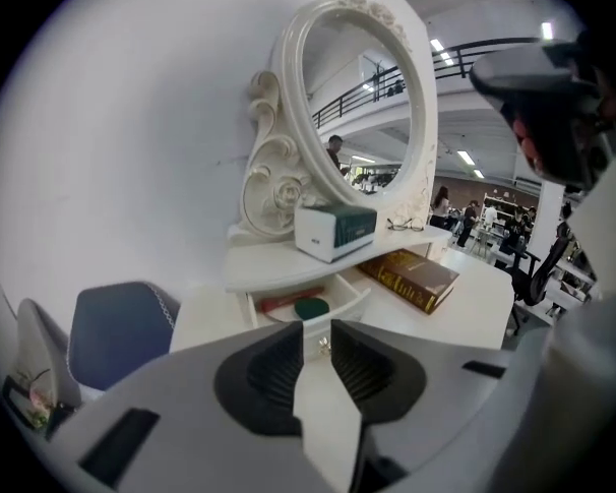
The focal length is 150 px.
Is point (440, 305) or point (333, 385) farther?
point (440, 305)

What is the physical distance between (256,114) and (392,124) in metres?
3.720

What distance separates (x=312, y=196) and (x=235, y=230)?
16.8cm

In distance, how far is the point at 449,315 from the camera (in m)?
0.218

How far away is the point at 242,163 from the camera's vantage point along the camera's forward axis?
10.10 inches

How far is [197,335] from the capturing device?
0.194 m

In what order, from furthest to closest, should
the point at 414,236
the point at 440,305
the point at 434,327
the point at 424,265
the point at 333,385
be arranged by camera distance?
the point at 414,236 → the point at 424,265 → the point at 440,305 → the point at 434,327 → the point at 333,385

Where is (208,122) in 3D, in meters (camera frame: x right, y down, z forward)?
(-0.174, -0.216, 0.200)

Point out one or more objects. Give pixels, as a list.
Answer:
- drawer (339, 291)

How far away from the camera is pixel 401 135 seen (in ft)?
9.703

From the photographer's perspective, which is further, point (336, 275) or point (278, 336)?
point (336, 275)

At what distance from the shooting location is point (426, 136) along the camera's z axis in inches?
15.10

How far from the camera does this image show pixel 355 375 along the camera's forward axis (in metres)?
0.070

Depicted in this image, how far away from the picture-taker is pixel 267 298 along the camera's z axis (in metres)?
0.239

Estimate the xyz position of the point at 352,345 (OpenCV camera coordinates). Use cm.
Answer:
(2.4, 5.5, 7.5)

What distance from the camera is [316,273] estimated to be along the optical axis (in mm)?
214

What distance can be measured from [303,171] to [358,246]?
0.179m

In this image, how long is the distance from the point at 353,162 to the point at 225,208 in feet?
13.673
